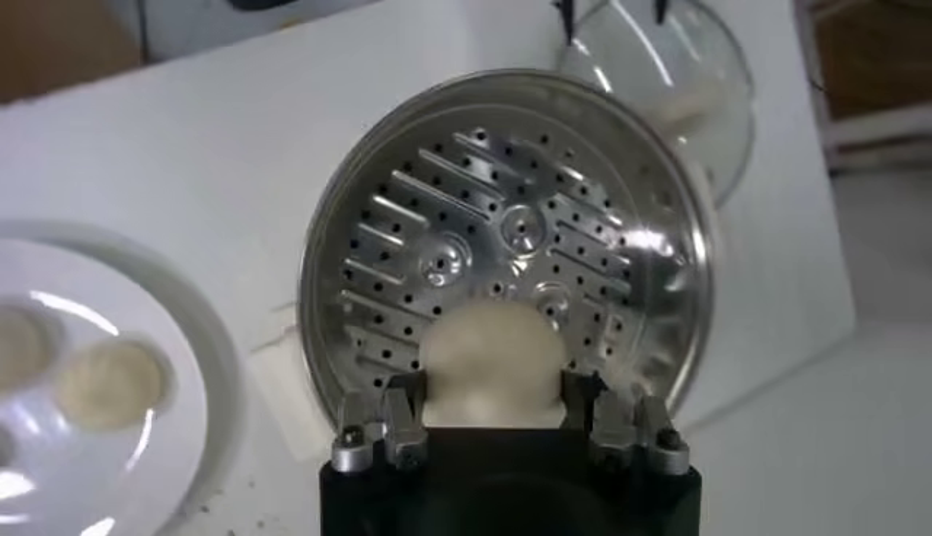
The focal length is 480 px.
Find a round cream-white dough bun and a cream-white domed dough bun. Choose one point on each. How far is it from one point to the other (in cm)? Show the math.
Round cream-white dough bun: pixel (24, 334), depth ≈ 41.0 cm
Cream-white domed dough bun: pixel (111, 380), depth ≈ 43.7 cm
Offset across the image ≈ 7.2 cm
Depth offset = 43.7 - 41.0 = 2.7 cm
Distance = √(offset across the image² + depth offset²) = √(7.2² + 2.7²) = 7.7 cm
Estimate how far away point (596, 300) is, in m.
0.409
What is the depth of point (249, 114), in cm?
45.7
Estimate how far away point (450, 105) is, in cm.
33.6
